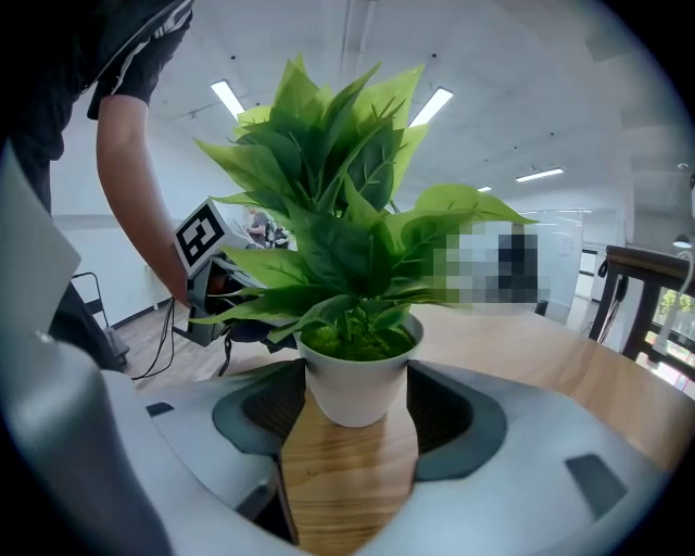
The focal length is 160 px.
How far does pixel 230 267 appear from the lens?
0.552 feet

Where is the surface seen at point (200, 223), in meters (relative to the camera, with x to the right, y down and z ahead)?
(-0.178, -0.068, 0.150)

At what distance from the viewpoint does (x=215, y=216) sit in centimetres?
15.5

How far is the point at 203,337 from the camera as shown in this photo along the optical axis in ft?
0.582

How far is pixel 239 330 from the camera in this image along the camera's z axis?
7.32 inches

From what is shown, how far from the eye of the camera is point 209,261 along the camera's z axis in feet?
0.498

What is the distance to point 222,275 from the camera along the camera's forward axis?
0.167 metres

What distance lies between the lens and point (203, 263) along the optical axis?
0.496 feet

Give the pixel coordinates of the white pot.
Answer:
[357,380]

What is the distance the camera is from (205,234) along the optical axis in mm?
151

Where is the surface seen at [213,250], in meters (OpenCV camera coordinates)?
(-0.153, -0.034, 0.153)
